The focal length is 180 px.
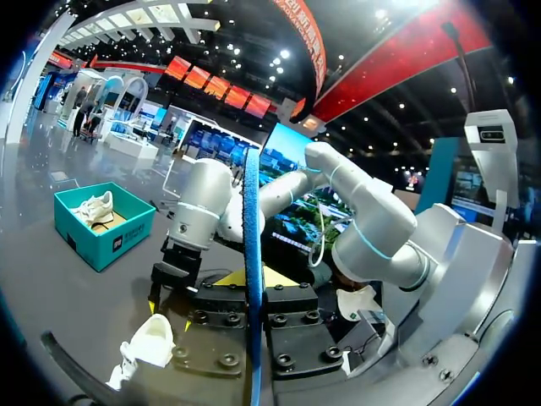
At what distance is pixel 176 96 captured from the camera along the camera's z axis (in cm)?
584.1

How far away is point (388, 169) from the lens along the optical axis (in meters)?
6.68

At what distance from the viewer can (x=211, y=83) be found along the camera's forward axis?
6021 mm

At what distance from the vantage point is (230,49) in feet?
15.04

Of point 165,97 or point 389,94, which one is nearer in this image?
point 389,94

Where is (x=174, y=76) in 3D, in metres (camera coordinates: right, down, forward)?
(-3.596, -5.075, 5.301)

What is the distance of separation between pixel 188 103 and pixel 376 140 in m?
8.00

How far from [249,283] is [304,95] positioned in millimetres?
6843

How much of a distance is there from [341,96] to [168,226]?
5829mm

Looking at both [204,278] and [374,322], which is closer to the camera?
[204,278]

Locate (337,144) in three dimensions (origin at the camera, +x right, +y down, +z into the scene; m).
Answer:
(3.260, -2.504, 7.087)

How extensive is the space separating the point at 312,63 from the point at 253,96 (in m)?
3.46

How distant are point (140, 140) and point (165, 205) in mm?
3040

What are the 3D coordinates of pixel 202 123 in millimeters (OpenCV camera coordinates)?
(-2459, -3143, 6502)

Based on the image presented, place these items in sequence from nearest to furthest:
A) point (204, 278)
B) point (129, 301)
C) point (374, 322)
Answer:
point (129, 301)
point (204, 278)
point (374, 322)

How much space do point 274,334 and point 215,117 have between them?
25.214ft

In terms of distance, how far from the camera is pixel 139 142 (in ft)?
13.59

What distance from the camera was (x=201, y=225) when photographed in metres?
0.33

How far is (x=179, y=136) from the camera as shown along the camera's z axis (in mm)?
6405

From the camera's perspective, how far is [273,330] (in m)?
0.07

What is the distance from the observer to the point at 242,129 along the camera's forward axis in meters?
6.97

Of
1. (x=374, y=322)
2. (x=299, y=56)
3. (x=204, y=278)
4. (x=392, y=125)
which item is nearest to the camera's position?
(x=204, y=278)

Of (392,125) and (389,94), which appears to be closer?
(389,94)
